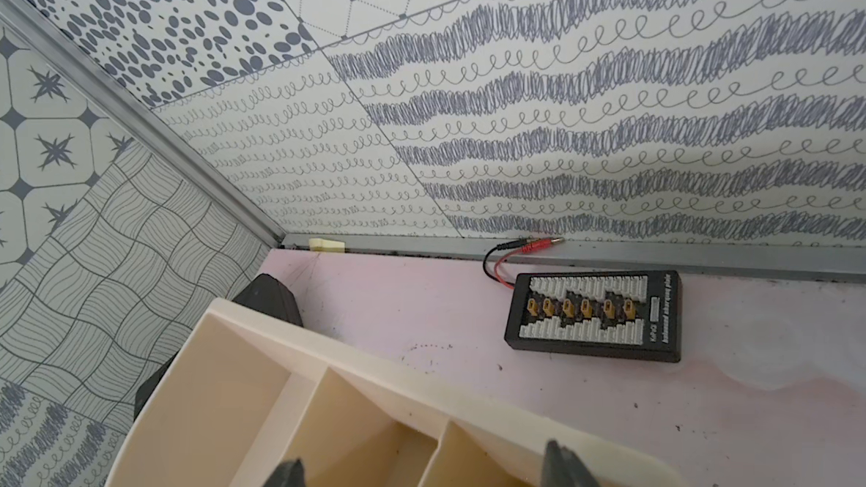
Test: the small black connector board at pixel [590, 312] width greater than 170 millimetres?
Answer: no
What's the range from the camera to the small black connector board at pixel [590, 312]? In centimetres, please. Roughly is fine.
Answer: 42 centimetres
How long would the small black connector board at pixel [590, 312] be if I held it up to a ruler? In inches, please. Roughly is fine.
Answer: 6 inches
